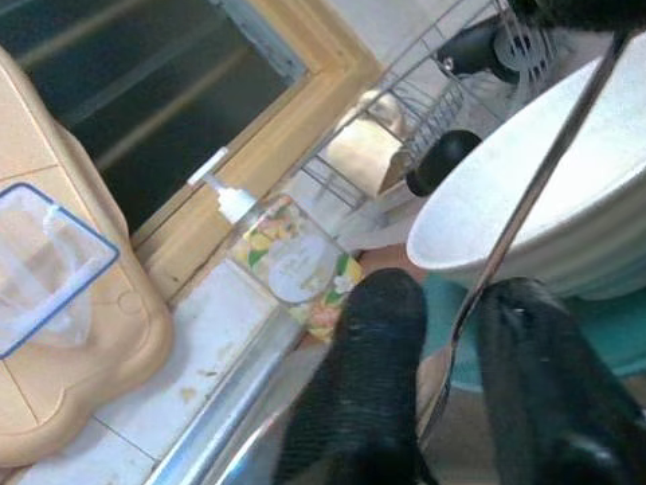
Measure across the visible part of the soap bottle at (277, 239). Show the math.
Physical size ≈ 7.1 cm
Endpoints: (247, 271), (304, 211)
Apparent size = √((304 − 247)² + (271 − 211)²) = 83 px
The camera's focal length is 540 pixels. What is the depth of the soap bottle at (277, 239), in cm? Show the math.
Depth = focal length × physical size ÷ apparent size = 540 × 7.1 ÷ 83 = 46.2 cm
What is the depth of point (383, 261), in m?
0.542
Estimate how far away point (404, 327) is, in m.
0.082
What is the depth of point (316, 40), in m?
0.753
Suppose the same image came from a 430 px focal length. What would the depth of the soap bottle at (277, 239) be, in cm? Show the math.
Depth = focal length × physical size ÷ apparent size = 430 × 7.1 ÷ 83 = 36.8 cm
